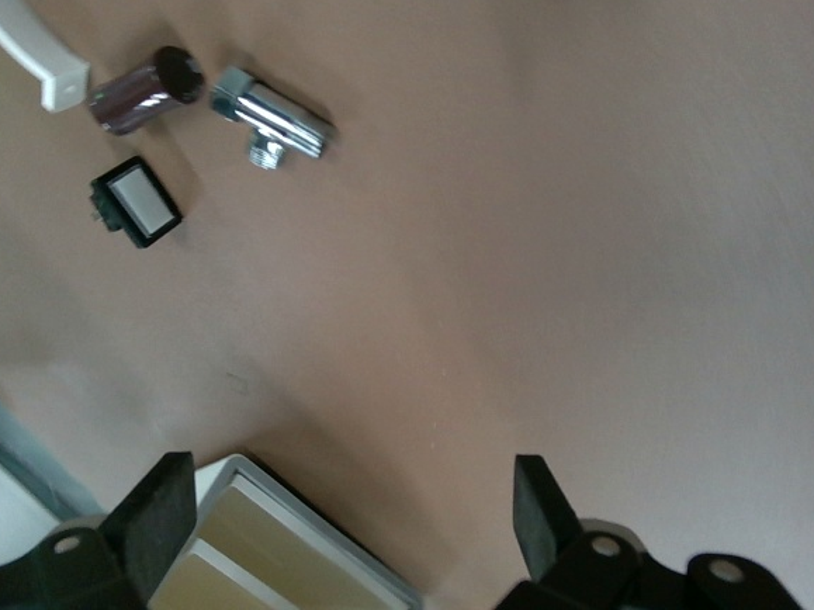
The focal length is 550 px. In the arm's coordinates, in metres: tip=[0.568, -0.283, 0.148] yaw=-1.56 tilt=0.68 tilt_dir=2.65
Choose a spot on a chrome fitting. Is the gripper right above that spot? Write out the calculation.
Chrome fitting: at (273, 120)
Where the gripper would land: (475, 224)
Error right in the picture ≈ -0.098 m
Error up in the picture ≈ 0.049 m
Picture right, in the arm's axes = (cos(yaw), sin(yaw)) = (cos(-1.56), sin(-1.56)) = (0.011, -1.000)
Picture up, in the arm's axes = (-sin(yaw), cos(yaw)) = (1.000, 0.011)
Move = error right × picture right + error up × picture up = -0.098 × (0.011, -1.000) + 0.049 × (1.000, 0.011) = (0.048, 0.099) m
Target = tip + move = (0.568, -0.283) + (0.048, 0.099) = (0.616, -0.184) m
Length of the move = √(0.048² + 0.099²) = 0.110 m
Lined up (within 0.02 m)? 0.110 ≥ 0.02, so no
